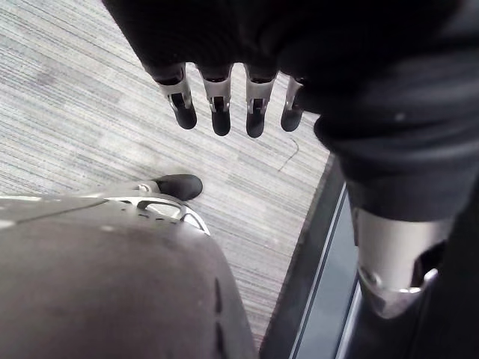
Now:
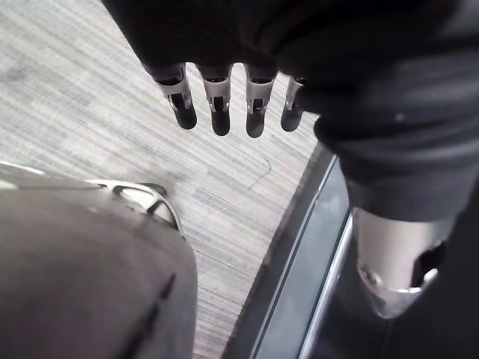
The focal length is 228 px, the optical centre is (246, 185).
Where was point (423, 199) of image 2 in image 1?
on the gripper
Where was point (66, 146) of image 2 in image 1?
[103, 144]
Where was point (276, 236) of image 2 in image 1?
[309, 215]
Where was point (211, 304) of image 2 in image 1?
[253, 284]
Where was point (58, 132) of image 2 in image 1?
[94, 131]
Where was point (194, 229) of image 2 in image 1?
[230, 214]
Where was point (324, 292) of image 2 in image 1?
hidden
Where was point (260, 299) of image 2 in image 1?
[302, 276]
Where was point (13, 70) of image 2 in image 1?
[42, 74]
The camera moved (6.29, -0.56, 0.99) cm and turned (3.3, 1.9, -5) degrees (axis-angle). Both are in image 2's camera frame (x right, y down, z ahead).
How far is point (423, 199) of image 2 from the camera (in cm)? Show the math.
Same point in image 1: it moves with the camera, so can't triangulate
Depth by eye ≈ 6.1 cm
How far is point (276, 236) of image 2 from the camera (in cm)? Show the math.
Same point in image 1: (309, 215)
Lens distortion: small
With the camera's turn undone = (309, 215) rotated by (-3.3, -1.9, 5) degrees = (298, 233)
Shift in x = 298 − 276 = 22 px
Pixels from centre = 298 − 246 = 52 px
Depth = (focal length × move right − pixels from centre × move ahead) / shift = (228 × 6.29 − 52 × 0.99) / 22 = (1434.12 − 51.48) / 22 = 1382.64 / 22 = 62.8 cm
